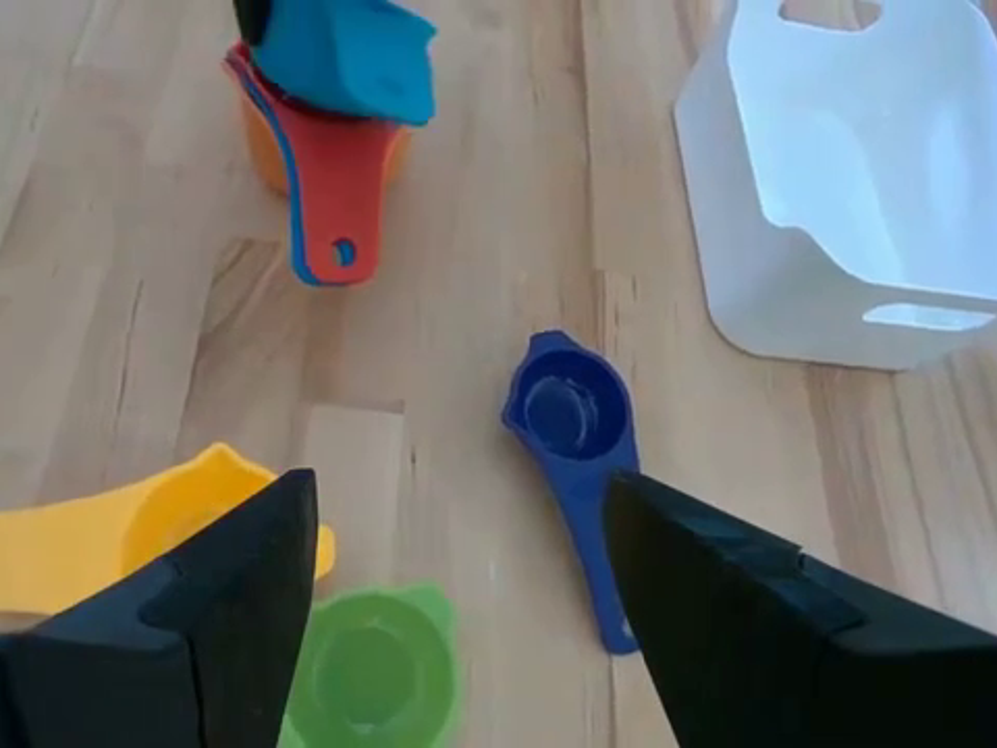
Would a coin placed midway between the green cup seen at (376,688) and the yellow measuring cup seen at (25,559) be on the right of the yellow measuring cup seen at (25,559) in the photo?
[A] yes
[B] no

A

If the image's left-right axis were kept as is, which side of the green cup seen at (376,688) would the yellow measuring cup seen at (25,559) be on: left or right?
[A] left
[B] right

A

